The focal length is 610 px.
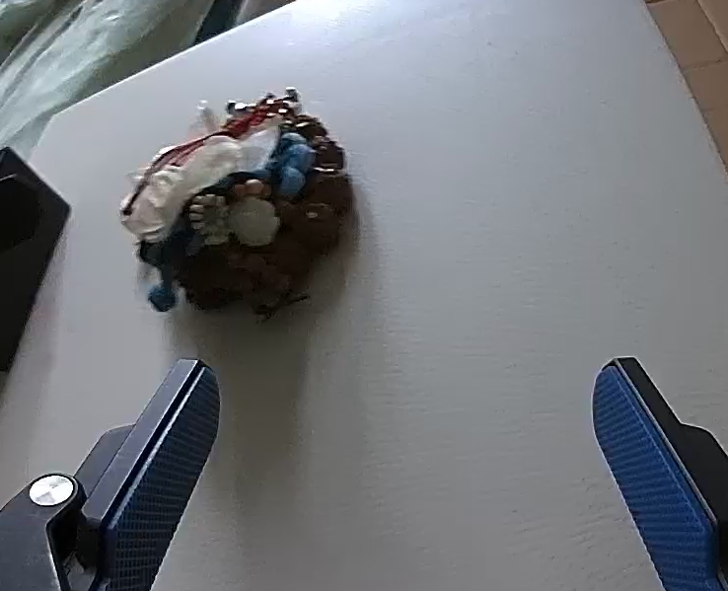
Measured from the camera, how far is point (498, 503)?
0.147 metres

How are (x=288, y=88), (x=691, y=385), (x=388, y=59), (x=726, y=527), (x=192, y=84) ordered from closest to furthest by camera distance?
(x=726, y=527) < (x=691, y=385) < (x=388, y=59) < (x=288, y=88) < (x=192, y=84)

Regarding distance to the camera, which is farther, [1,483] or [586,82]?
[1,483]

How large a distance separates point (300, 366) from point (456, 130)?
0.345 feet

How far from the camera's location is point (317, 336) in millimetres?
205

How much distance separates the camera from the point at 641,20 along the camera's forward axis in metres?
0.204

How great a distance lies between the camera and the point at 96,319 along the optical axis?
27.1cm

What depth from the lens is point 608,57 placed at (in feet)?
0.669

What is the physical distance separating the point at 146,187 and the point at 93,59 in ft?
1.370

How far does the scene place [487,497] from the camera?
0.490 ft

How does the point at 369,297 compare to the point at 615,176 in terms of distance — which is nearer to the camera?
the point at 615,176

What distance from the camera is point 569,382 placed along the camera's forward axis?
0.155m

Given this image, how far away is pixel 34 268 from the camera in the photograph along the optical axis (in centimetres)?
31.1

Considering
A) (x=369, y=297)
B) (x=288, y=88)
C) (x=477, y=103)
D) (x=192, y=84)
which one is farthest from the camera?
(x=192, y=84)

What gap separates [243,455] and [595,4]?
0.223m

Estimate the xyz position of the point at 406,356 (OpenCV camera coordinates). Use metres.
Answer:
(0.013, 0.019, 0.184)

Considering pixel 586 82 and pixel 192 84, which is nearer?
pixel 586 82

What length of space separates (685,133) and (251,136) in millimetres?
152

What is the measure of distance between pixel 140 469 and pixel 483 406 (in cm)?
10.3

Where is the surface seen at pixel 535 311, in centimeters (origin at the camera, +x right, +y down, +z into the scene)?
(4.9, 0.5, 17.1)

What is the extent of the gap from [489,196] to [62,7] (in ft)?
2.411

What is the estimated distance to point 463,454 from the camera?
159mm

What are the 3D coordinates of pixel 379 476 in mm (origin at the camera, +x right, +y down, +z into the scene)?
(4, 51, 167)
